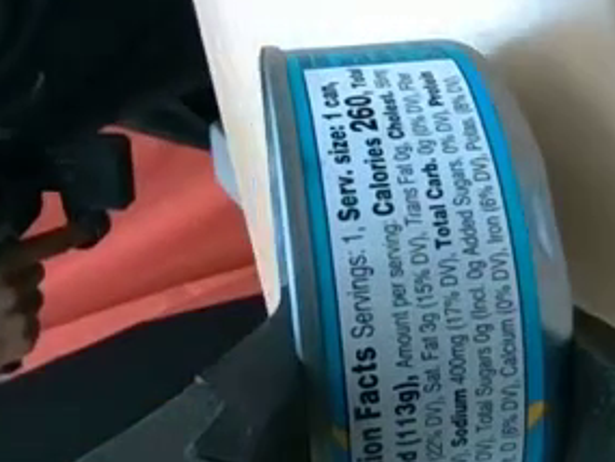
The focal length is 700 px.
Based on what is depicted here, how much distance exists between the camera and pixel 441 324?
0.284ft

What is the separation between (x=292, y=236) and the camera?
0.289 ft

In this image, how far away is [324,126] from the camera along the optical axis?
95 mm

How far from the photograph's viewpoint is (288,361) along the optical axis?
8.4cm

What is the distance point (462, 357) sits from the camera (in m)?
0.087

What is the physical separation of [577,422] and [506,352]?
1.5 cm

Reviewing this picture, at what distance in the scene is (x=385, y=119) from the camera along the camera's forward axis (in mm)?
95

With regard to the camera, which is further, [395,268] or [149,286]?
[149,286]

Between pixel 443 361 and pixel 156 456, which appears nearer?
pixel 156 456

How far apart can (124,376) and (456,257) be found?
159.3cm

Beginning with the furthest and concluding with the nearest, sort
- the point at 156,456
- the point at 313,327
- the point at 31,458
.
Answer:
1. the point at 31,458
2. the point at 313,327
3. the point at 156,456

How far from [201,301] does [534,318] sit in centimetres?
169.6

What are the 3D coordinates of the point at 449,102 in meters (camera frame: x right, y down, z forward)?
(0.020, -0.018, 0.097)

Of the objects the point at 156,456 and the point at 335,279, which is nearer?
the point at 156,456

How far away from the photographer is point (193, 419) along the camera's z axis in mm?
69

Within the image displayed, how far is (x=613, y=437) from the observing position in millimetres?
81

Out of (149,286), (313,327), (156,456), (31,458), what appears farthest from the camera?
(149,286)

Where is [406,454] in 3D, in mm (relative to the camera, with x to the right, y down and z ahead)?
(13, 28, 89)

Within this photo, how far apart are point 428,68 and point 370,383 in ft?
0.152

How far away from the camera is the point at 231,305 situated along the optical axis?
5.845 ft

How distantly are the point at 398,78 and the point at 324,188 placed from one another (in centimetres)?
2.2

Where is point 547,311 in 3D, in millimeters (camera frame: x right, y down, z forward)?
(31, 10, 88)
